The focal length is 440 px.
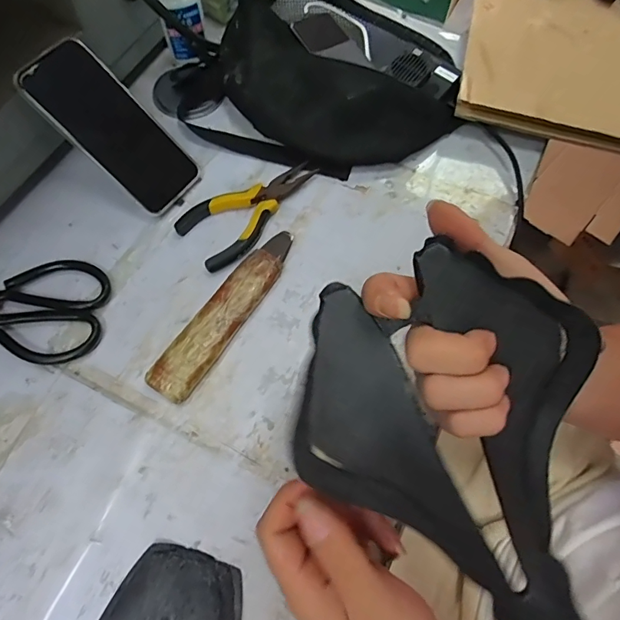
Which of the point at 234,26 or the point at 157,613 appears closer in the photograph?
the point at 157,613

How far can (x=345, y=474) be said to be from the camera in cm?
23.6

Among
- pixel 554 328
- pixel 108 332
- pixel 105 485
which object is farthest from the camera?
pixel 108 332

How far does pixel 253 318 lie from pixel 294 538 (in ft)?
0.68

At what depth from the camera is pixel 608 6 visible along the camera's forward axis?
0.54 metres

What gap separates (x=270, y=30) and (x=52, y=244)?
1.035 ft

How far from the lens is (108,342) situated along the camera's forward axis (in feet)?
1.29

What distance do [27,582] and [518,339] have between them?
0.39m

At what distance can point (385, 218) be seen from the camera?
46.0 centimetres

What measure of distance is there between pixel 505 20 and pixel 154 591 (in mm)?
698

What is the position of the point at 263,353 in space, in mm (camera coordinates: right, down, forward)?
(-43, 39, 395)

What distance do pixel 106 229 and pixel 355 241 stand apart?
252mm

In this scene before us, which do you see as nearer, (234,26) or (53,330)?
(53,330)

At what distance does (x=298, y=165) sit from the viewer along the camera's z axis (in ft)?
1.56

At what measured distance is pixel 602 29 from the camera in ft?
1.74

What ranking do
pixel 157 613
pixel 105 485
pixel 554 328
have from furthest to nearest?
pixel 105 485
pixel 157 613
pixel 554 328

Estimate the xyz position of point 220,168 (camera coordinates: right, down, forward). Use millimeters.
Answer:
(-97, -154, 473)

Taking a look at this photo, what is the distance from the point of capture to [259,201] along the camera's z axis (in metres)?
0.45

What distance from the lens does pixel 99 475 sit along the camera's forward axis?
351 millimetres

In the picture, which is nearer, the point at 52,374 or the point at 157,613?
the point at 157,613

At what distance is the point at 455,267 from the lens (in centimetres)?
24.6

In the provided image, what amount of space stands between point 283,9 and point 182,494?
0.55 metres

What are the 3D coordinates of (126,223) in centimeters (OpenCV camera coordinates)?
(-18.6, -8.8, 44.1)
